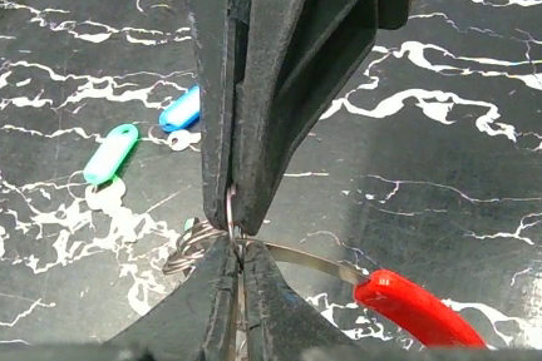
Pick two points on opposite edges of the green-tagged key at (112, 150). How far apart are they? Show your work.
True span ≈ 4.7 cm
Edges: (91, 183), (130, 124)
Span in pixels = √((130 - 91)² + (183 - 124)²) = 71 px
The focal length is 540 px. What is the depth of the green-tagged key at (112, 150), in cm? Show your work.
Depth = focal length · true span / span in pixels = 540 · 4.7 / 71 = 35.7 cm
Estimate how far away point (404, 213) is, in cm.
28.6
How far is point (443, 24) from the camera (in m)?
0.35
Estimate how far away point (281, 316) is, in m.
0.09
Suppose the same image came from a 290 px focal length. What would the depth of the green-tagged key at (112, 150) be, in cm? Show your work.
Depth = focal length · true span / span in pixels = 290 · 4.7 / 71 = 19.2 cm
